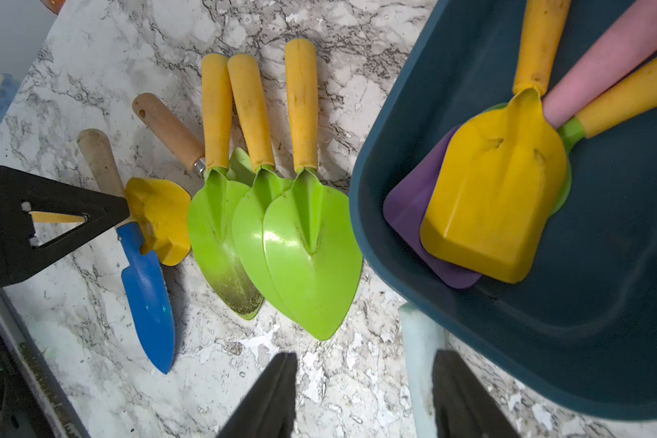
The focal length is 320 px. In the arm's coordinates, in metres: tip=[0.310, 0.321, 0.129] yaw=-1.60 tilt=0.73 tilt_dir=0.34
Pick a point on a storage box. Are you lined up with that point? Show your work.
Storage box: pixel (636, 353)
Going straight down, the gripper lands at: (411, 320)
Gap right in the picture: about 0.105 m
Gap up in the picture: about -0.006 m
Picture right, in the arm's axes = (cos(yaw), sin(yaw)) = (cos(-1.60), sin(-1.60)) = (-0.029, -1.000)
Picture up, in the arm's axes = (-sin(yaw), cos(yaw)) = (1.000, -0.029)
Move = gap right * picture right + gap up * picture up = 0.105 * (-0.029, -1.000) + (-0.006) * (1.000, -0.029) = (-0.009, -0.105) m
Goal = tip + move = (0.310, 0.321) + (-0.009, -0.105) = (0.301, 0.216) m
Distance to move = sqrt((-0.009)^2 + (-0.105)^2) = 0.105 m
Lined up (within 0.02 m)? 0.105 >= 0.02, so no
